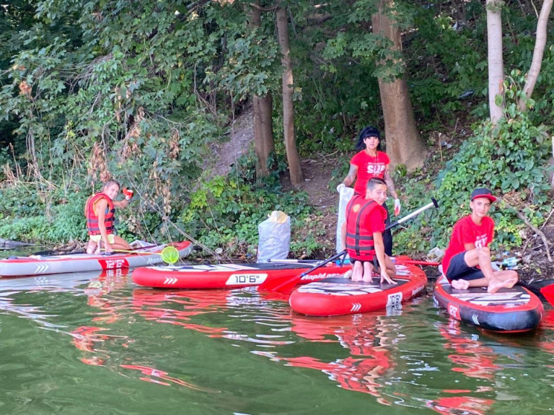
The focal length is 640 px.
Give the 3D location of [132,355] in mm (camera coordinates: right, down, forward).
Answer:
(-1130, 1162, 5031)

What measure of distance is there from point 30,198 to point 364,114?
27.3ft

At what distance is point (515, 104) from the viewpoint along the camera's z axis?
962cm

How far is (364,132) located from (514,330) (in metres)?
3.18

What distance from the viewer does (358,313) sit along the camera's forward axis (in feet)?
21.5

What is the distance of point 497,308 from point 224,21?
7.26 meters

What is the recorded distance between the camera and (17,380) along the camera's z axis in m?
4.47

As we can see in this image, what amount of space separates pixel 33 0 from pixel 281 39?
8.79m

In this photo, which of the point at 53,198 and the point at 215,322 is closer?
the point at 215,322

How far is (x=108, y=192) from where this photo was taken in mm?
9680

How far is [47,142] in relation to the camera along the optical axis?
607 inches

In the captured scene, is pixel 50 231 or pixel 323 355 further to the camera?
pixel 50 231

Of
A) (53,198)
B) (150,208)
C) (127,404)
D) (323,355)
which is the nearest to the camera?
(127,404)

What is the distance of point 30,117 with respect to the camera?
495 inches

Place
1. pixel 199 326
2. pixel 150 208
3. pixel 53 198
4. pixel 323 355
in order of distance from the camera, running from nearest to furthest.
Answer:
pixel 323 355 → pixel 199 326 → pixel 150 208 → pixel 53 198

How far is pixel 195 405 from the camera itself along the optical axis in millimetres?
3980

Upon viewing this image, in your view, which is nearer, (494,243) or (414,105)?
(494,243)

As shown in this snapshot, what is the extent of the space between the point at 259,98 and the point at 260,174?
1646 millimetres

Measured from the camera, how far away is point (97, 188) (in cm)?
1292

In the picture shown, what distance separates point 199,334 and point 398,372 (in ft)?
6.29

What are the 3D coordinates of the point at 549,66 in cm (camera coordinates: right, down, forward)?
(431, -223, 1016)

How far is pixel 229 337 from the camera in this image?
5633mm

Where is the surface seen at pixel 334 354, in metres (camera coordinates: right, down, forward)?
(0.45, 1.16, 5.09)
